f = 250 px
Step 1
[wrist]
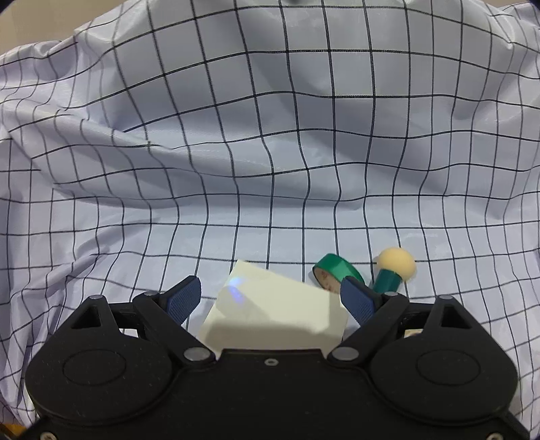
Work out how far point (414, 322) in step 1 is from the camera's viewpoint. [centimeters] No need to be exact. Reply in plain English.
The z-distance from the camera to point (414, 322) in step 1 is 8cm.
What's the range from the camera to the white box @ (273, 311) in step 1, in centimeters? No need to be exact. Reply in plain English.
Seen from the camera, the white box @ (273, 311) in step 1 lies at a depth of 16cm.
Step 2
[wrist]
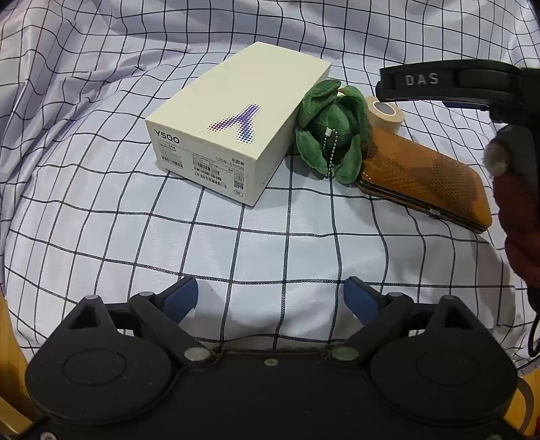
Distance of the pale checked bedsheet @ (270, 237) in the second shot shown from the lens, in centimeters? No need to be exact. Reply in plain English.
By my estimate, the pale checked bedsheet @ (270, 237) in the second shot shown is 18cm from the camera.
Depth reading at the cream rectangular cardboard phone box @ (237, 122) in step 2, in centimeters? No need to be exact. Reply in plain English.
The depth at the cream rectangular cardboard phone box @ (237, 122) in step 2 is 16cm.
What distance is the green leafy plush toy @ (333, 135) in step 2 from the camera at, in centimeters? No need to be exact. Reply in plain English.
The z-distance from the camera to the green leafy plush toy @ (333, 135) in step 2 is 18cm.
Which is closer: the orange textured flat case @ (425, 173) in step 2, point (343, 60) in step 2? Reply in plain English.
Of the two, the orange textured flat case @ (425, 173) in step 2 and point (343, 60) in step 2, the one nearest the camera is the orange textured flat case @ (425, 173) in step 2.
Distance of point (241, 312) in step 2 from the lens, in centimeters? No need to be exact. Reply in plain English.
The estimated depth of point (241, 312) in step 2 from the camera is 15cm.
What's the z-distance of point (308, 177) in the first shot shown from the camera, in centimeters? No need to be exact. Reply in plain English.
The distance from the camera to point (308, 177) in the first shot shown is 27cm.
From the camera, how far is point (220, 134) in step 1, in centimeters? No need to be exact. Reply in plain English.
Point (220, 134) in step 1 lies at roughly 24cm from the camera.
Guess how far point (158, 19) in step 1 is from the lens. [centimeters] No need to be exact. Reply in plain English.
From the lens, point (158, 19) in step 1 is about 15cm away.
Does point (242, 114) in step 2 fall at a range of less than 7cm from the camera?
no
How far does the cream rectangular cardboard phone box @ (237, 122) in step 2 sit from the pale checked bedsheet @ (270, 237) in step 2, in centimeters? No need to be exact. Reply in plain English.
The vector from the pale checked bedsheet @ (270, 237) in step 2 to the cream rectangular cardboard phone box @ (237, 122) in step 2 has a length of 8cm.
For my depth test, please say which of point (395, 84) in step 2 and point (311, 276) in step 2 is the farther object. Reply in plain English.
Between point (395, 84) in step 2 and point (311, 276) in step 2, the one lying at greater depth is point (311, 276) in step 2.
